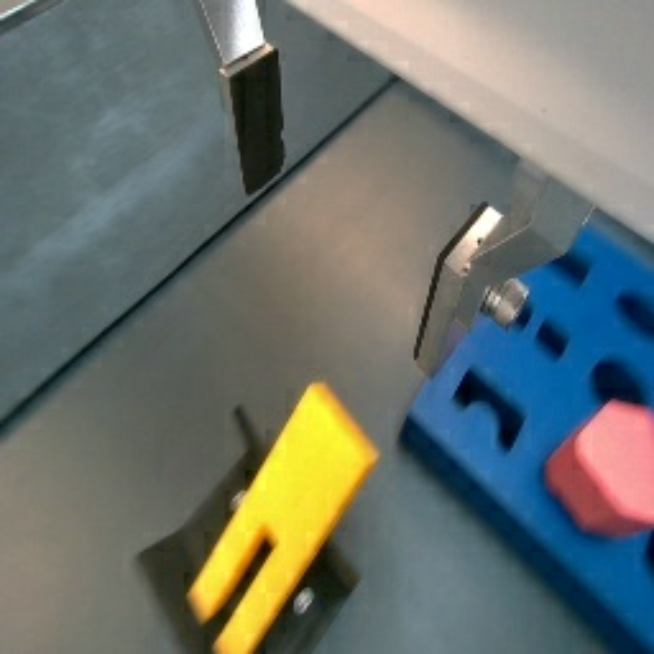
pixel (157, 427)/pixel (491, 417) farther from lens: Pixel (157, 427).
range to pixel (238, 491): 12.9 in.
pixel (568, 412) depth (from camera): 12.1 in.
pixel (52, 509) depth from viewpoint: 12.9 in.
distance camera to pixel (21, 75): 13.6 in.
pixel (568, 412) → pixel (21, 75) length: 19.8 in.
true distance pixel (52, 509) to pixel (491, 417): 14.2 in.
